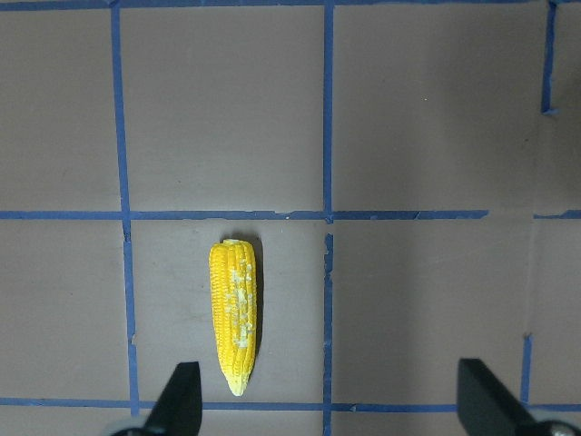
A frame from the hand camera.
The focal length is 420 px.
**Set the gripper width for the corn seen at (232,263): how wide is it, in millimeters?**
47 mm

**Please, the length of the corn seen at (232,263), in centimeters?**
18.2 cm

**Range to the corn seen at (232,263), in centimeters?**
45.4 cm

